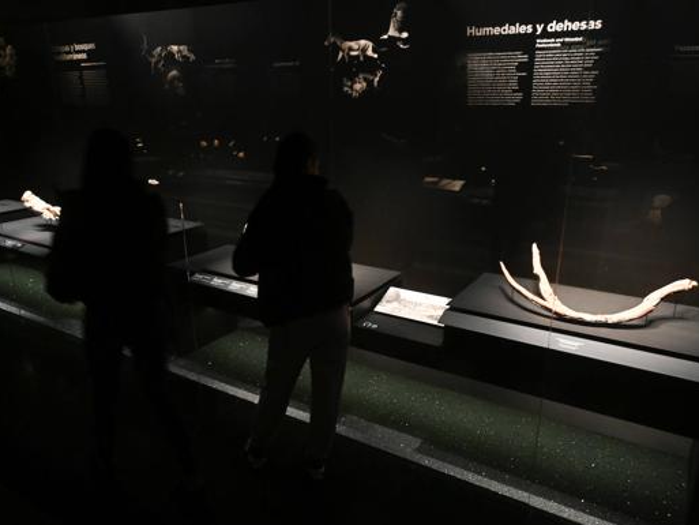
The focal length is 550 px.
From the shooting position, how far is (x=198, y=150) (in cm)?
328

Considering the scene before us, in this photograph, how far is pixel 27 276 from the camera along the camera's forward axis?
4.41 m

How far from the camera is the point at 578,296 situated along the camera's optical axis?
3141 millimetres

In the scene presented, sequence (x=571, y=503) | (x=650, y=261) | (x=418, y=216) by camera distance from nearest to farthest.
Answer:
1. (x=571, y=503)
2. (x=650, y=261)
3. (x=418, y=216)

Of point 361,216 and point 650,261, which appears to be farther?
point 361,216

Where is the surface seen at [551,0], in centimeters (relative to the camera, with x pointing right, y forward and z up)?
(103, 283, 134)

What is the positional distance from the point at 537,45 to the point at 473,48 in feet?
1.21

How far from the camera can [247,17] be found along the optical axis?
309 centimetres

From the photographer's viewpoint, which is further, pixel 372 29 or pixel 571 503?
pixel 372 29

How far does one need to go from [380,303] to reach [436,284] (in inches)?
18.5

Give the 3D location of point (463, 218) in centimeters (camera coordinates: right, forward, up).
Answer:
(72, 346, 27)

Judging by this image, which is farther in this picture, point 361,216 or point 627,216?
point 361,216

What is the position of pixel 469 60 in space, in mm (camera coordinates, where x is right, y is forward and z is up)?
(682, 3129, 1149)

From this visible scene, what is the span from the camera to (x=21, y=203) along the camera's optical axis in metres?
4.16

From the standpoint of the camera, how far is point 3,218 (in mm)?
4430

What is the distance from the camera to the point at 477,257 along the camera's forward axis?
3.50 meters

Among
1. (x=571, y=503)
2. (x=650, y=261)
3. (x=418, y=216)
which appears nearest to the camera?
(x=571, y=503)

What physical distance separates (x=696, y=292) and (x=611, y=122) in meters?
1.04

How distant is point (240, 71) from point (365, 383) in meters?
2.12

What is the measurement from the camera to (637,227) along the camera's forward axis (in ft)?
9.91

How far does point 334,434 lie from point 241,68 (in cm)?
211

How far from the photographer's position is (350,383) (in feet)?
12.0

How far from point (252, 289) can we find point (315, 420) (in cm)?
122
